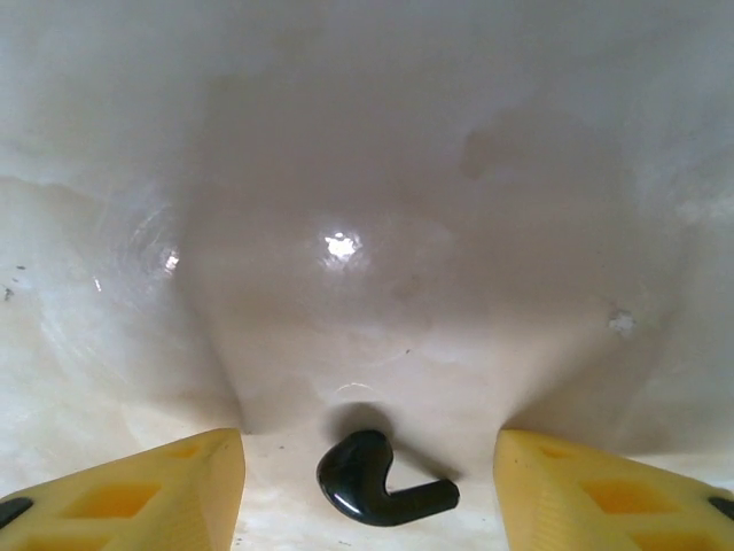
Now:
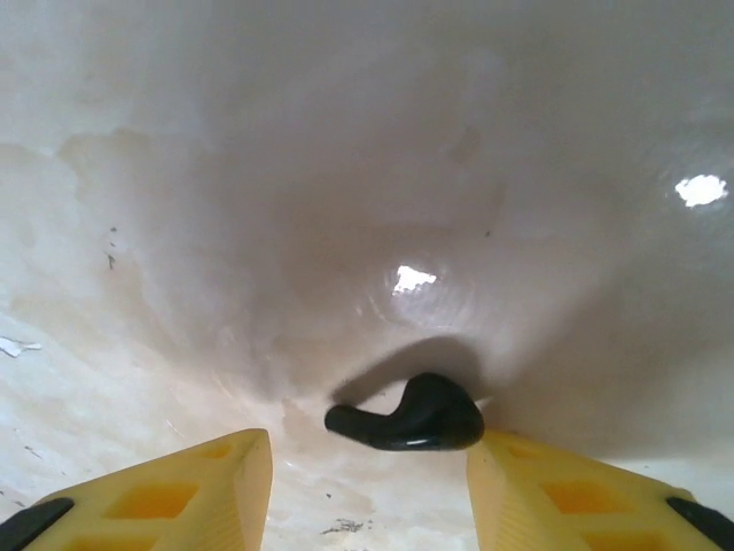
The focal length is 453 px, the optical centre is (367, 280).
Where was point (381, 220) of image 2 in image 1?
[313, 323]
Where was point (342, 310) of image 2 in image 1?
[257, 380]
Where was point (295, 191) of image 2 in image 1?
[238, 283]
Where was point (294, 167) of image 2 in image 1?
[242, 265]
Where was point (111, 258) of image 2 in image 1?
[10, 291]
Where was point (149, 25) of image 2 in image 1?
[121, 112]
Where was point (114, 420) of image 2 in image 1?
out of view
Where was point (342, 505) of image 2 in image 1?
hidden
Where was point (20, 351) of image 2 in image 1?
out of view
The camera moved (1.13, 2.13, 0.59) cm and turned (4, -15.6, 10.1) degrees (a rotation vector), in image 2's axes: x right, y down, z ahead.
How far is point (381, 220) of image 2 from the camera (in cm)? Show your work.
Match in image 1: (313, 323)
Lens distortion: small
Corrected for the turn = (313, 323) rotated by (-4, 15.6, -10.1) degrees = (448, 354)
Shift in y = 354 - 220 = 134 px
Pixels from centre = 354 - 280 = 74 px
Depth = (focal length * move down - pixels from centre * move ahead) / shift = (453 * 2.13 - 74 * 0.59) / 134 = (964.89 - 43.66) / 134 = 921.23 / 134 = 6.9 cm
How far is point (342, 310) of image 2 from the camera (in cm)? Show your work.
Match in image 1: (257, 380)
Lens distortion: small
Corrected for the turn = (257, 380) rotated by (-4, 15.6, -10.1) degrees = (403, 418)
Shift in y = 418 - 310 = 108 px
Pixels from centre = 418 - 280 = 138 px
Depth = (focal length * move down - pixels from centre * move ahead) / shift = (453 * 2.13 - 138 * 0.59) / 108 = (964.89 - 81.42) / 108 = 883.47 / 108 = 8.2 cm
